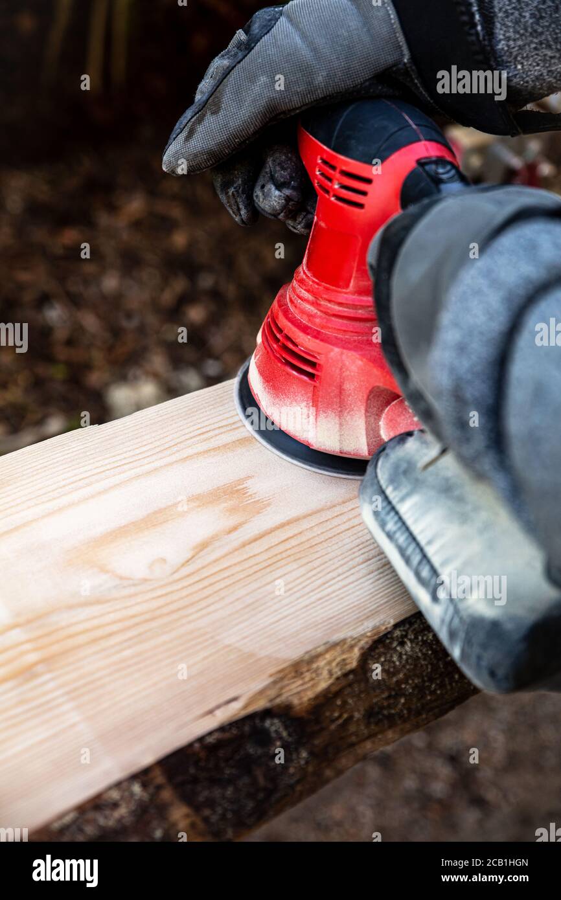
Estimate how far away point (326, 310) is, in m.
0.987
